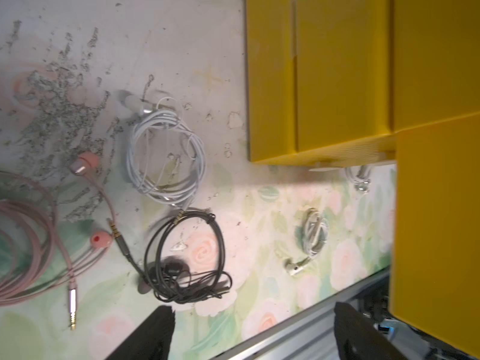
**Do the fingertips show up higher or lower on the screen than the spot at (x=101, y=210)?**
The fingertips are lower in the picture.

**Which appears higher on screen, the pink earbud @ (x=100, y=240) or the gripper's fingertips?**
In the 2D image, the pink earbud @ (x=100, y=240) appears higher than the gripper's fingertips.

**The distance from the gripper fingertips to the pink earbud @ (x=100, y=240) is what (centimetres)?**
Looks like 12.7 cm.

